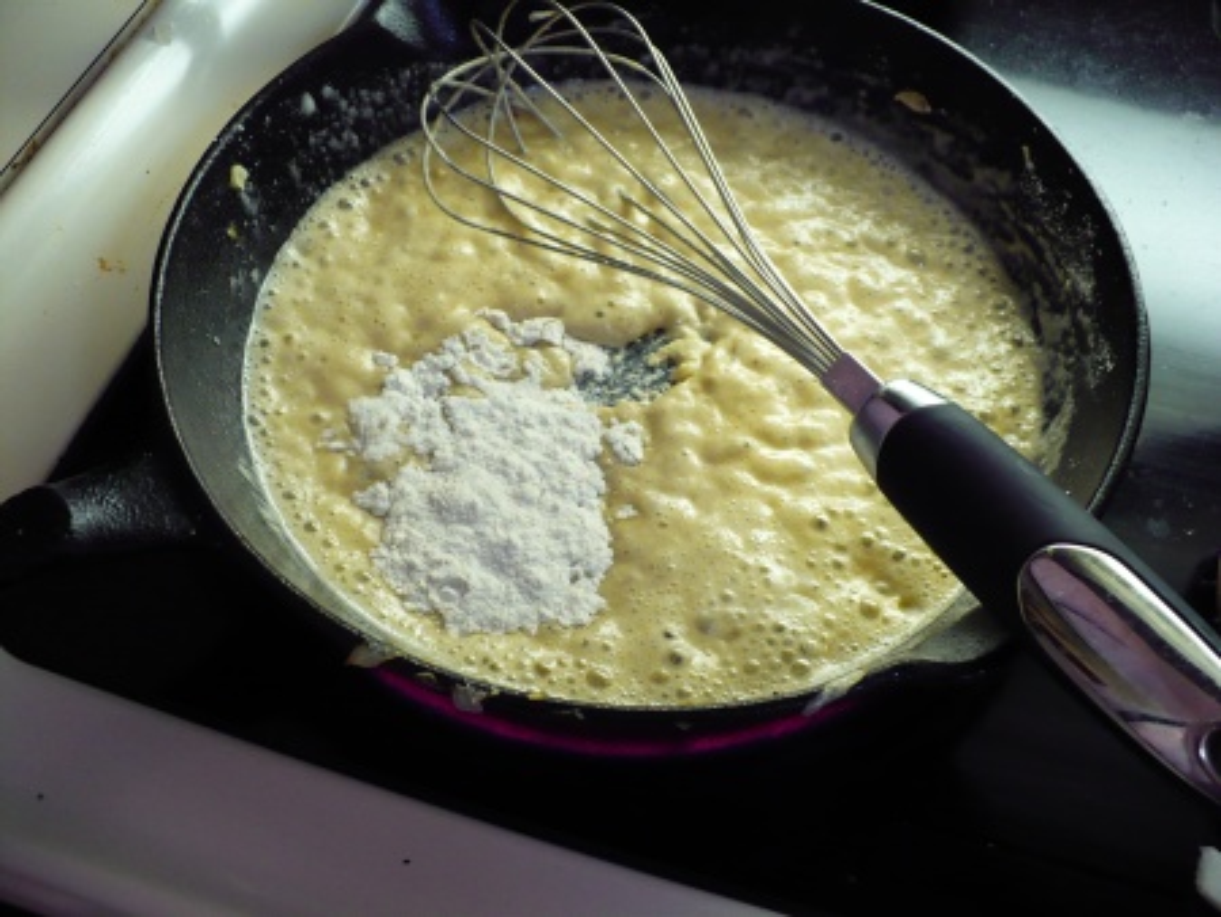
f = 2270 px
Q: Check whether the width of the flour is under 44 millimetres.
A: No.
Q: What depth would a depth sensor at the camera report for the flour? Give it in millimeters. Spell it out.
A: Six hundred four millimetres.
